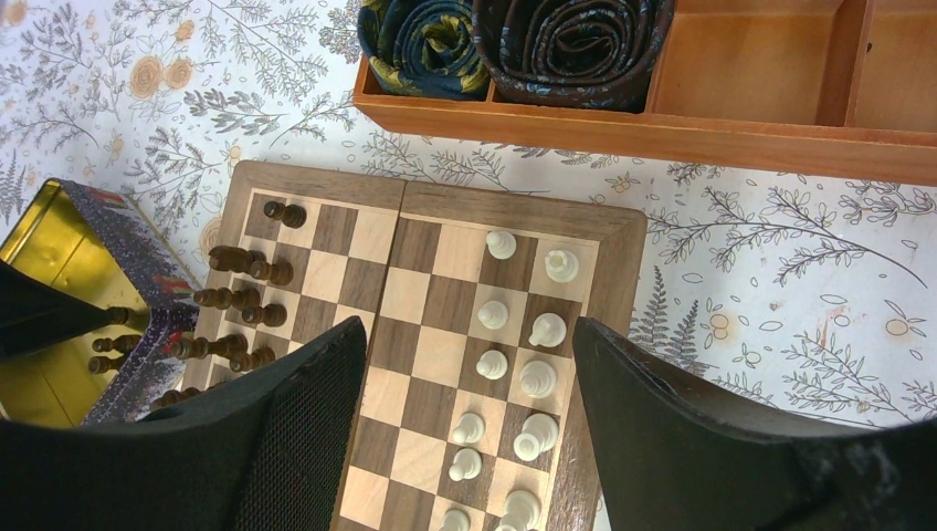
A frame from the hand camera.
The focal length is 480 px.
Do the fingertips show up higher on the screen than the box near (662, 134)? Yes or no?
No.
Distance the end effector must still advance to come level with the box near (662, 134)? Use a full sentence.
The remaining forward travel before the fingers are even with the box near (662, 134) is 12.5 centimetres.
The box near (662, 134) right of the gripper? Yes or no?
yes
